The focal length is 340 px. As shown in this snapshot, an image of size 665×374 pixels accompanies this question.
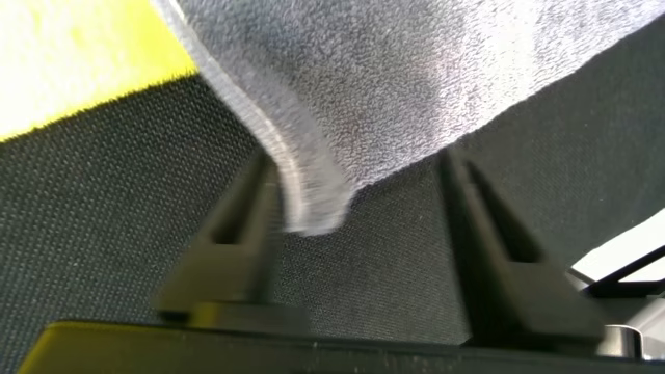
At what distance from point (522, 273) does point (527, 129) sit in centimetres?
11.5

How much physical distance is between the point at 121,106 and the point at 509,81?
0.149 m

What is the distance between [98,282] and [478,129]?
15.7 centimetres

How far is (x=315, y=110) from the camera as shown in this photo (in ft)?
0.373

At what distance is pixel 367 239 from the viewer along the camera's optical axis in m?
0.144

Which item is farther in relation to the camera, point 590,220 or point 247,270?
point 590,220

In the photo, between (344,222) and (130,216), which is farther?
(344,222)

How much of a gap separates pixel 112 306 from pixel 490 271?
11.3 cm

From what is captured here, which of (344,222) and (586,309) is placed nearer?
(586,309)

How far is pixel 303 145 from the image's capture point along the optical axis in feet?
0.373

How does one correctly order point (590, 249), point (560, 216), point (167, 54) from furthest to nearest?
point (590, 249) → point (560, 216) → point (167, 54)

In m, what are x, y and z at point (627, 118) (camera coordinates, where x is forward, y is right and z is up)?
(0.199, 0.181, 0.040)

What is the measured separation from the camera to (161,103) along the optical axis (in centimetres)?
9.6

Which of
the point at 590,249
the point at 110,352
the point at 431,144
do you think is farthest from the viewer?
the point at 590,249

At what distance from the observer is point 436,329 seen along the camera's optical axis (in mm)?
189

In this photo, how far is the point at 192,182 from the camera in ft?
0.347

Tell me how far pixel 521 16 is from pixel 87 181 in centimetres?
16.6

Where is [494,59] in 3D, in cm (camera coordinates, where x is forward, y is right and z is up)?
(13.7, 6.9, 5.2)

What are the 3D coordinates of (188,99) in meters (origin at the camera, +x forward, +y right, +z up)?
(0.098, -0.040, 0.025)

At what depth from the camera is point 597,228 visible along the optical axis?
230 mm

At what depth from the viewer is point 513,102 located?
15.3 cm

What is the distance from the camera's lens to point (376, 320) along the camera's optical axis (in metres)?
0.165

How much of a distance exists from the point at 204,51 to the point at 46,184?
56 millimetres
